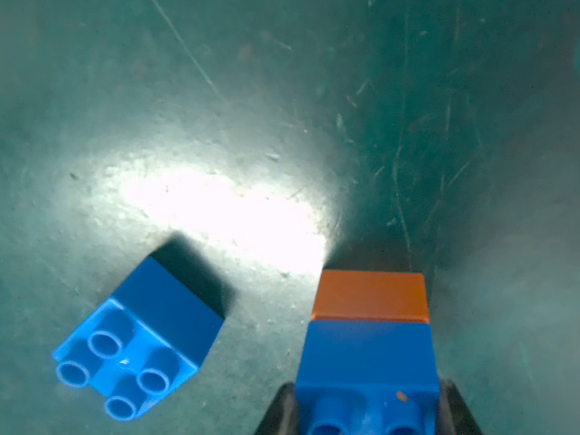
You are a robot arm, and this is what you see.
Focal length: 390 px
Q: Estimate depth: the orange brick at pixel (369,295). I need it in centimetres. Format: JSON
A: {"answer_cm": 11.0}
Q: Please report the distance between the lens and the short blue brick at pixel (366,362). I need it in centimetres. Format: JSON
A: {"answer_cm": 9.0}
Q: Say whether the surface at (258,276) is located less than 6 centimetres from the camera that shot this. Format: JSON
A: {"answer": false}
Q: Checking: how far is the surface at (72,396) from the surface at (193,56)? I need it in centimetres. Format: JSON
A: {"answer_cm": 13.6}
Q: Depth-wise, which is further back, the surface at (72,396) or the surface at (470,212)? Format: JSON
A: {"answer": "surface at (72,396)"}
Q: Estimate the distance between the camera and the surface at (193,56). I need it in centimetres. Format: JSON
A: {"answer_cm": 10.5}
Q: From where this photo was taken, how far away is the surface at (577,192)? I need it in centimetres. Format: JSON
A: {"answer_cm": 9.7}
